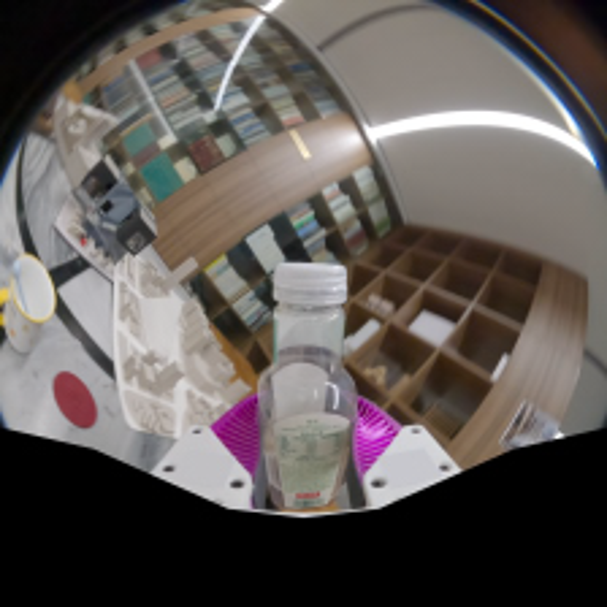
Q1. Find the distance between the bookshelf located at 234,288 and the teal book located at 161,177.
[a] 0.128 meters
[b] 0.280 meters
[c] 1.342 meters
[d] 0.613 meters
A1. c

